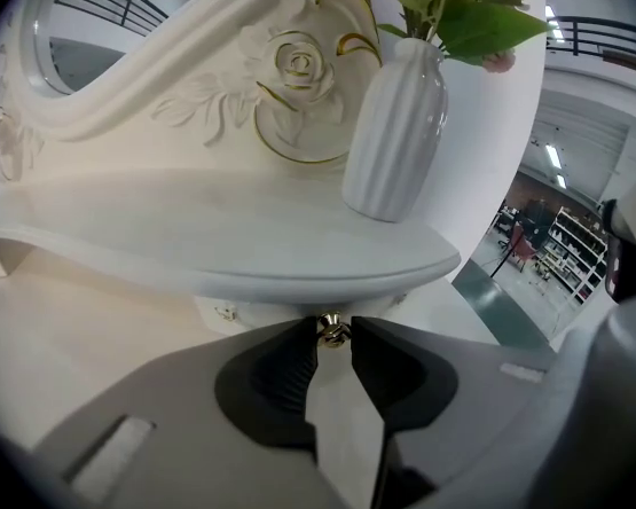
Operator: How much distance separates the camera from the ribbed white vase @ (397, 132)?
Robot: Approximately 8.0 centimetres.
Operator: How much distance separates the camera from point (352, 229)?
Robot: Approximately 9.9 centimetres.
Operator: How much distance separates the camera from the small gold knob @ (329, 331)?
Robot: Approximately 10.1 centimetres.
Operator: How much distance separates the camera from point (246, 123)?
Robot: Approximately 12.0 centimetres.
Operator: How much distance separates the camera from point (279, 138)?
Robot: Approximately 13.2 centimetres.
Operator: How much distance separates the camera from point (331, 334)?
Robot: Approximately 10.0 centimetres.
